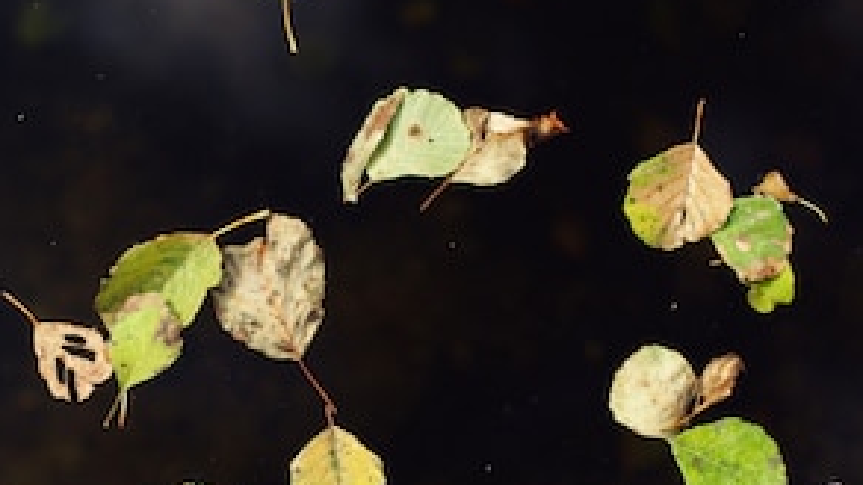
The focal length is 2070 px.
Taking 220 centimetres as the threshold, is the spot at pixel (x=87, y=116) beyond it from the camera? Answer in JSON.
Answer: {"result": false}
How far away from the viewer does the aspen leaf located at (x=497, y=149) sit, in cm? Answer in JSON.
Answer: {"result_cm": 89.3}
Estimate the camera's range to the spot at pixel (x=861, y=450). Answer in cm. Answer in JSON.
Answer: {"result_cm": 89.9}
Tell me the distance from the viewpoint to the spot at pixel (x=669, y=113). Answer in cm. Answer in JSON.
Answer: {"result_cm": 89.6}
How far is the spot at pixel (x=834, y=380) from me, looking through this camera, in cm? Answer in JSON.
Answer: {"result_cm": 89.8}
